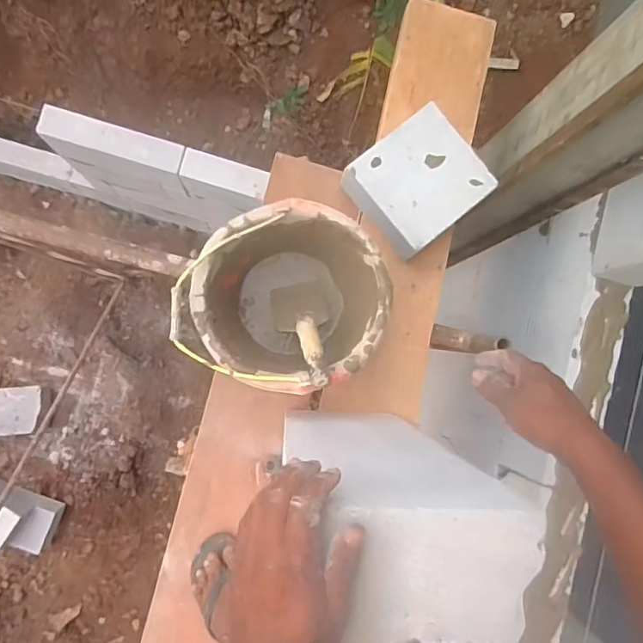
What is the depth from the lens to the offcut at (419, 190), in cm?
96.8
